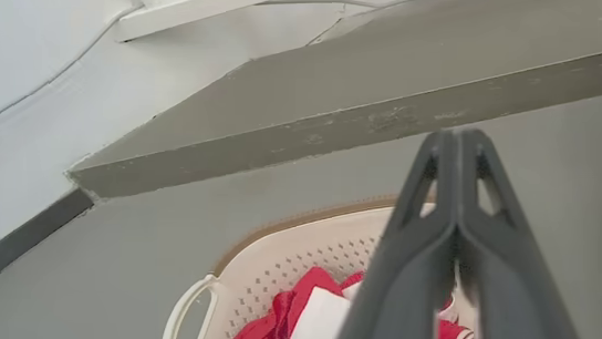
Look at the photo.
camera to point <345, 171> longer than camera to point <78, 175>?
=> no
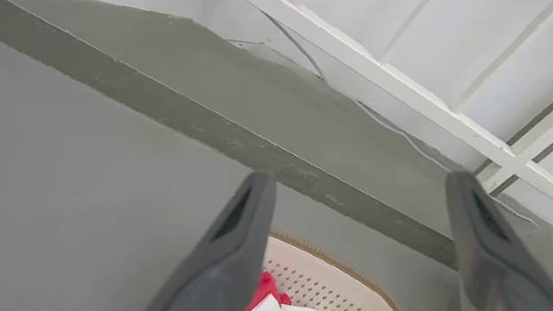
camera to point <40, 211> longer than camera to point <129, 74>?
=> no
